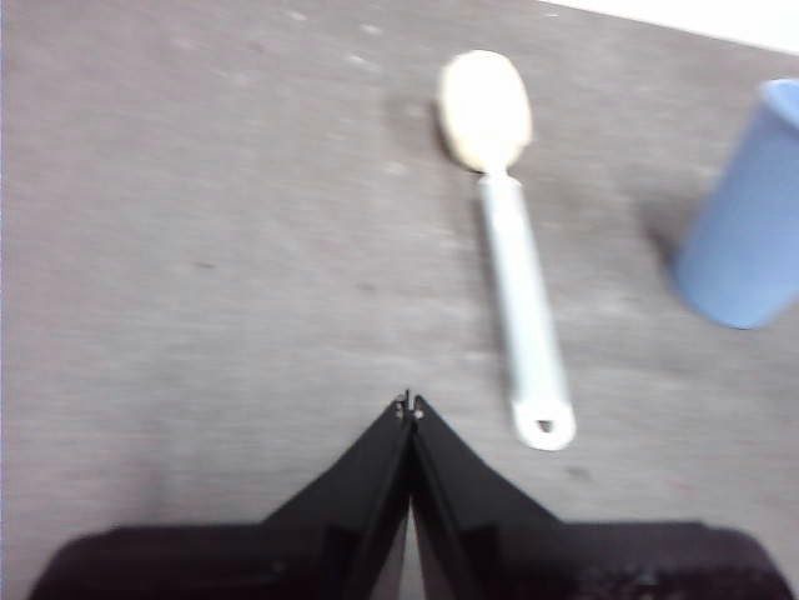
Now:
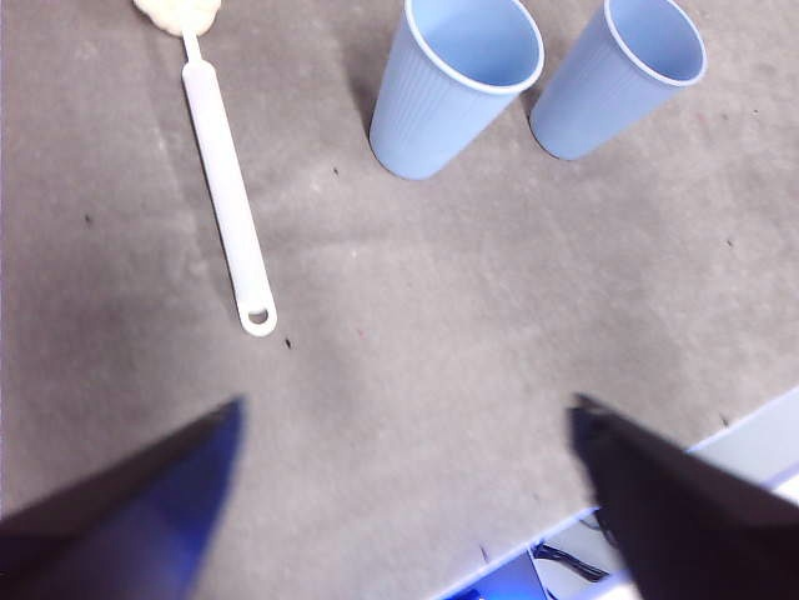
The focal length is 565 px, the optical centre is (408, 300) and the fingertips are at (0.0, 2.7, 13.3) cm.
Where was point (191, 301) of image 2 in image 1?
[461, 389]
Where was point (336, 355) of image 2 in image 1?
[649, 508]
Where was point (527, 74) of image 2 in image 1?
out of view
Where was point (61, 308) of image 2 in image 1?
[319, 359]
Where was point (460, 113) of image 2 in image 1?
out of view
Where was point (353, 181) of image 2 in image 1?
[658, 313]
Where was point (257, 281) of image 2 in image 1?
[547, 387]
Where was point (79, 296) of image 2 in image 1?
[339, 352]
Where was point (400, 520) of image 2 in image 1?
out of view
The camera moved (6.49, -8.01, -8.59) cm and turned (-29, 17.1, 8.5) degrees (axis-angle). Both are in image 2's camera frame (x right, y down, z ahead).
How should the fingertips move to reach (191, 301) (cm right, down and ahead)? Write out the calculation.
In image 1: (461, 389)
Lens distortion: small
Without the rotation = (461, 389) rotated by (29, -17.1, -8.5) degrees = (276, 96)
Parallax in y = 96 - 301 = -205 px
Pixels from centre = 96 - 300 = -204 px
Depth = (focal length * move down - pixels from centre * move ahead) / parallax = (565 * (-8.01) - (-204) * (-8.59)) / (-205) = (-4525.65 - 1752.36) / (-205) = -6278.01 / (-205) = 30.6 cm
Right of the camera = (x - centre x) * depth / focal length = (191 - 408) * 30.6 / 565 = -11.8 cm
Down from the camera = (y - centre y) * depth / focal length = (301 - 300) * 30.6 / 565 = 0.1 cm
Offset = (right, down, depth) - fingertips = (-11.8, 0.1, 30.6) - (0.0, 2.7, 13.3) = (-11.8, -2.6, 17.3) cm
Between the fingers? no
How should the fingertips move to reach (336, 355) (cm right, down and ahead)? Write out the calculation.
In image 1: (649, 508)
Lens distortion: small
Without the rotation = (649, 508) rotated by (29, -17.1, -8.5) degrees = (464, 186)
Parallax in y = 186 - 355 = -169 px
Pixels from centre = 186 - 300 = -114 px
Depth = (focal length * move down - pixels from centre * move ahead) / parallax = (565 * (-8.01) - (-114) * (-8.59)) / (-169) = (-4525.65 - 979.26) / (-169) = -5504.91 / (-169) = 32.6 cm
Right of the camera = (x - centre x) * depth / focal length = (336 - 408) * 32.6 / 565 = -4.2 cm
Down from the camera = (y - centre y) * depth / focal length = (355 - 300) * 32.6 / 565 = 3.2 cm
Offset = (right, down, depth) - fingertips = (-4.2, 3.2, 32.6) - (0.0, 2.7, 13.3) = (-4.2, 0.5, 19.3) cm
Between the fingers? no
